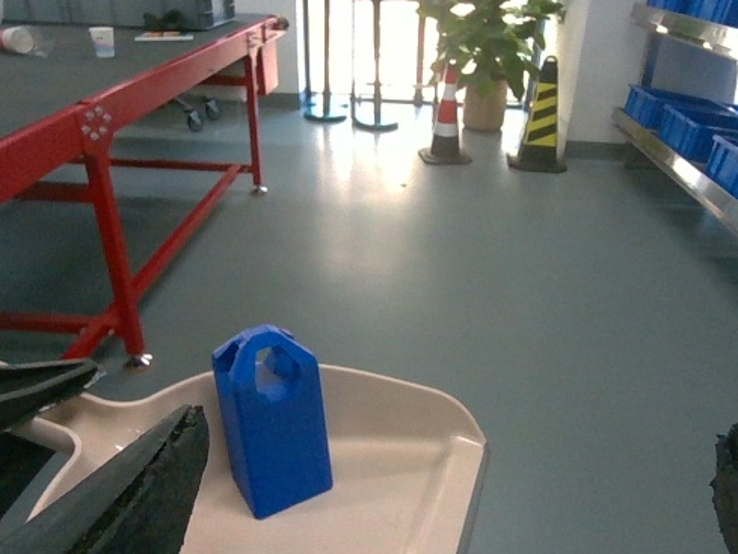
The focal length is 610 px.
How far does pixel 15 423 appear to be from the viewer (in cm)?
29.2

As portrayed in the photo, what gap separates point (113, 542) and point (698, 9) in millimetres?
3096

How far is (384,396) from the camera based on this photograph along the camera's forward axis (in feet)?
1.186

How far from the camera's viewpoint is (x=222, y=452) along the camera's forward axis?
13.58 inches

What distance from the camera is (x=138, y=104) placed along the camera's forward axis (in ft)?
5.372

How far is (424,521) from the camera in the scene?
309mm

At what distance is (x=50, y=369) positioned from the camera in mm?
326

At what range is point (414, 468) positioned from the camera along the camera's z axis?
1.133 feet

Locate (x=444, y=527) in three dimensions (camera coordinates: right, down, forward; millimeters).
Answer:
(38, 125, 303)

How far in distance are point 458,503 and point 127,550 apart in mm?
262

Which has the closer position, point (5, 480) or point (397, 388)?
point (5, 480)

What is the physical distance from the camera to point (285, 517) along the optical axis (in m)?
0.320

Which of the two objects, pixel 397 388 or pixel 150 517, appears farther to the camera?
pixel 397 388

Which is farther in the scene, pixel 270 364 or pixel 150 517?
pixel 270 364

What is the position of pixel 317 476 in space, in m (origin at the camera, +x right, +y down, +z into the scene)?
(-0.027, 0.107, 0.330)

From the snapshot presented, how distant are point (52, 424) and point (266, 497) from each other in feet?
0.357

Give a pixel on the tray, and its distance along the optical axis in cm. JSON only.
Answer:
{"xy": [393, 513], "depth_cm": 32.0}
